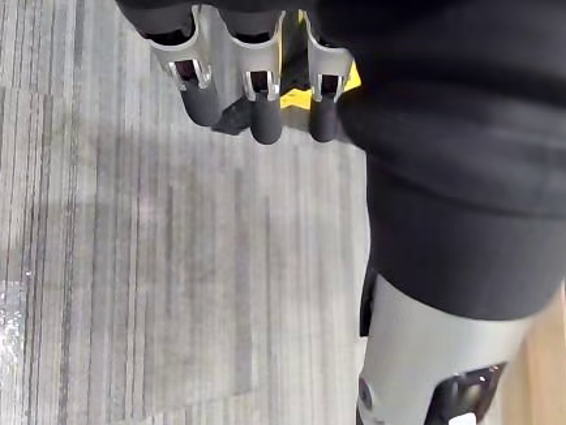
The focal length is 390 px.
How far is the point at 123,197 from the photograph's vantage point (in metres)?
0.61

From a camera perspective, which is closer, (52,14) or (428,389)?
(428,389)

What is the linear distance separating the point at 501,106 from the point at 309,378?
76.8 cm

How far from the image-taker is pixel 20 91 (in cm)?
56.9

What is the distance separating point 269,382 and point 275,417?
6.0 centimetres

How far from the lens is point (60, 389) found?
56.5 centimetres

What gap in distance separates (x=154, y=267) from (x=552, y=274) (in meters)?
0.62

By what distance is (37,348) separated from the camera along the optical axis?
55.7cm

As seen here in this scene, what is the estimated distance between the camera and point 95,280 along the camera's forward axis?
59.3 centimetres

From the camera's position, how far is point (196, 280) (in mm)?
660

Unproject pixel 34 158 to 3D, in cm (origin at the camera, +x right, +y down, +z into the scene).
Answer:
(-32.2, -7.3, 56.8)

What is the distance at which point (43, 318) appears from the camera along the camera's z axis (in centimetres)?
56.2

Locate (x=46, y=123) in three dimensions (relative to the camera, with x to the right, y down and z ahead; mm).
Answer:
(-315, -122, 578)

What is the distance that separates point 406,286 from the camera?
0.07m

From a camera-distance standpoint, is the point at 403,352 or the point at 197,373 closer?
the point at 403,352

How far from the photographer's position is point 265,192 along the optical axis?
72.9 cm

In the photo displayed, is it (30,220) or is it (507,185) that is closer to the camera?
(507,185)

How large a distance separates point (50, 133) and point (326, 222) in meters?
0.47

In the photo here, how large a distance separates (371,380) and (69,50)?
0.66 m

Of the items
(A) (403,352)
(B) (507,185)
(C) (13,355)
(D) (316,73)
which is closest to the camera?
(B) (507,185)

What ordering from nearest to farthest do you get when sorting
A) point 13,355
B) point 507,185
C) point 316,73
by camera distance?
point 507,185 < point 316,73 < point 13,355

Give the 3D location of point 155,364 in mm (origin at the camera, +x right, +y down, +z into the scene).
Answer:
(-181, 220, 621)

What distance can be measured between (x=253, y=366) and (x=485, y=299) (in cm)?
67.8
